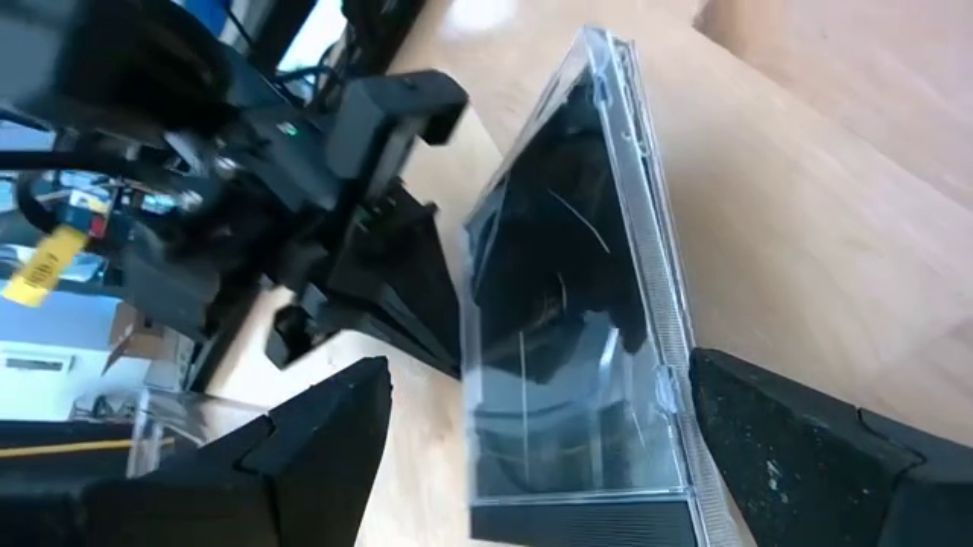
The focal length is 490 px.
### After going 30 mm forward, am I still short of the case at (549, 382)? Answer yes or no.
yes

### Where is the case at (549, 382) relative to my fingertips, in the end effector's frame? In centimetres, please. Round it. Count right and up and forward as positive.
+1, -4, +6

